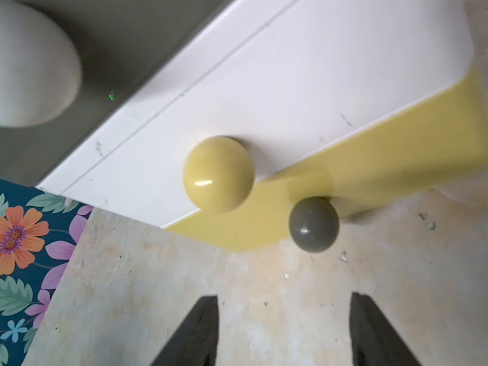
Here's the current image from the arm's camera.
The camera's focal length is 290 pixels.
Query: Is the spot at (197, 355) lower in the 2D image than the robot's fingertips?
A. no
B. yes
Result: B.
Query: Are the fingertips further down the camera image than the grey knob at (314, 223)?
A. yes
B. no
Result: A.
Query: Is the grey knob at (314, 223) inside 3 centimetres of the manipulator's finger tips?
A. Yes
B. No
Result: B.
